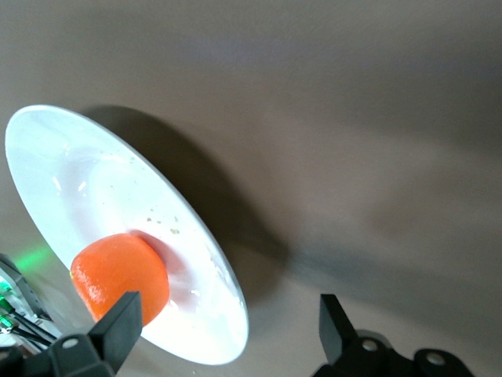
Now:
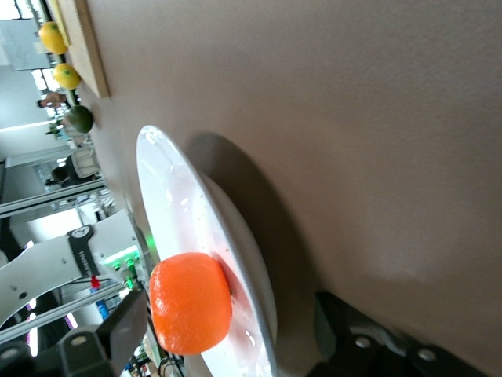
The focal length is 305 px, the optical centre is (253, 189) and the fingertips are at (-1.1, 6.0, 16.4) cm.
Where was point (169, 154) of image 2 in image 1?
[61, 128]
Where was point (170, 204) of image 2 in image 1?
[62, 193]
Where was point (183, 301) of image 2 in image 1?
[120, 281]
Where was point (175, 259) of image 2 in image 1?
[92, 248]
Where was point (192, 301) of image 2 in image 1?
[129, 278]
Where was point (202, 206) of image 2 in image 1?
[107, 187]
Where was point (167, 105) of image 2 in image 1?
[29, 86]
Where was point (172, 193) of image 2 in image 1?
[64, 180]
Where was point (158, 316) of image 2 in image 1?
[97, 303]
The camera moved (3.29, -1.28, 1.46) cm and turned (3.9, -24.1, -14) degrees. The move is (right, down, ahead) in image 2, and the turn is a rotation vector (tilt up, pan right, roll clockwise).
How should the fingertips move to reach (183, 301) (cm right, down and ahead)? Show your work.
In image 1: (120, 281)
Lens distortion: small
Corrected for the turn = (120, 281) rotated by (-3.9, 24.1, 14) degrees = (235, 277)
Disparity in x = 235 - 183 = 52 px
Pixels from centre = 235 - 253 = -18 px
Depth = (focal length * move right - pixels from centre * move ahead) / disparity = (305 * 3.29 - (-18) * 1.46) / 52 = (1003.45 - (-26.28)) / 52 = 1029.73 / 52 = 19.8 cm
Right of the camera = (x - centre x) * depth / focal length = (183 - 253) * 19.8 / 305 = -4.5 cm
Down from the camera = (y - centre y) * depth / focal length = (301 - 189) * 19.8 / 305 = 7.3 cm
Offset = (right, down, depth) - fingertips = (-4.5, 7.3, 19.8) - (-1.1, 6.0, 16.4) = (-3.4, 1.3, 3.4) cm
Between the fingers? no
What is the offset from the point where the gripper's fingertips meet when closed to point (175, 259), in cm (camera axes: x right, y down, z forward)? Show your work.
In image 1: (92, 248)
Lens distortion: small
Corrected for the turn = (92, 248) rotated by (-3.9, 24.1, 14) degrees = (221, 240)
Disparity in x = 221 - 175 = 46 px
Pixels from centre = 221 - 253 = -32 px
Depth = (focal length * move right - pixels from centre * move ahead) / disparity = (305 * 3.29 - (-32) * 1.46) / 46 = (1003.45 - (-46.72)) / 46 = 1050.17 / 46 = 22.8 cm
Right of the camera = (x - centre x) * depth / focal length = (175 - 253) * 22.8 / 305 = -5.8 cm
Down from the camera = (y - centre y) * depth / focal length = (259 - 189) * 22.8 / 305 = 5.2 cm
Offset = (right, down, depth) - fingertips = (-5.8, 5.2, 22.8) - (-1.1, 6.0, 16.4) = (-4.7, -0.8, 6.4) cm
Between the fingers? no
